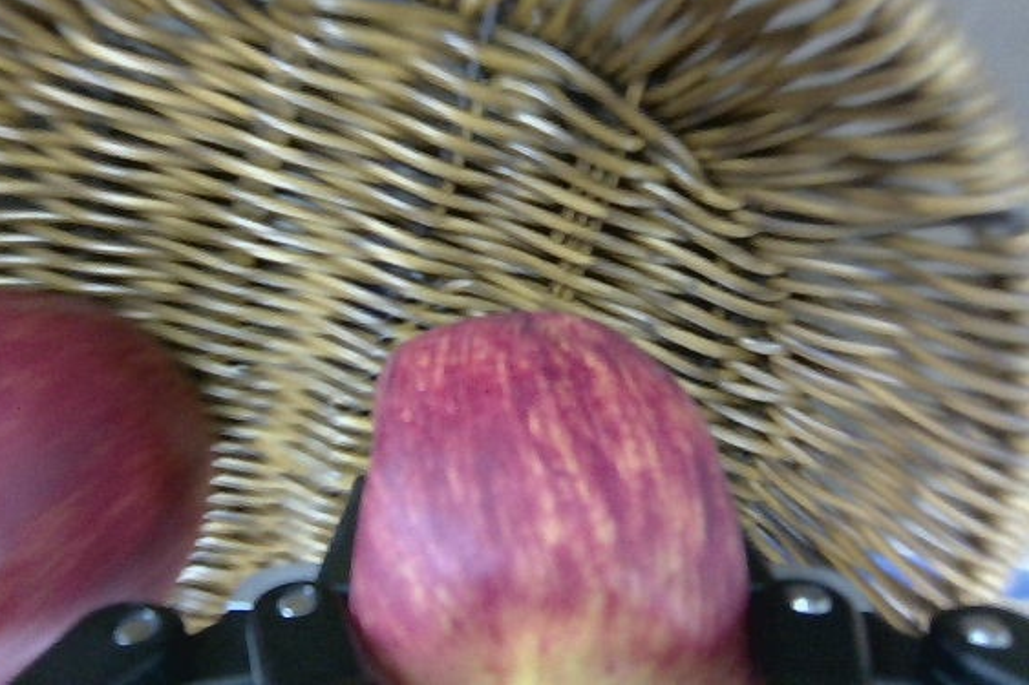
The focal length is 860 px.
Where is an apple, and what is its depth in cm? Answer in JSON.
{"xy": [547, 539], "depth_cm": 10.5}
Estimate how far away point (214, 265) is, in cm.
17.7
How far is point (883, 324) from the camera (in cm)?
15.5
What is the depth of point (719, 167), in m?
0.156
